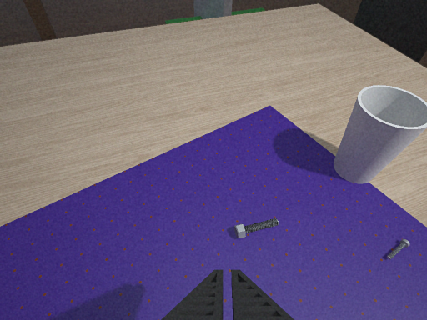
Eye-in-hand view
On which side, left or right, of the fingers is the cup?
right

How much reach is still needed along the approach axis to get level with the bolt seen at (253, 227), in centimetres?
12

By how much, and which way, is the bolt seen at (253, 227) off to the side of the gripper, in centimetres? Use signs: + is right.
+3

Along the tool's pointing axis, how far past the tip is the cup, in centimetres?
12

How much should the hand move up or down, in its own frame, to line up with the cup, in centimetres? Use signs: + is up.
+8

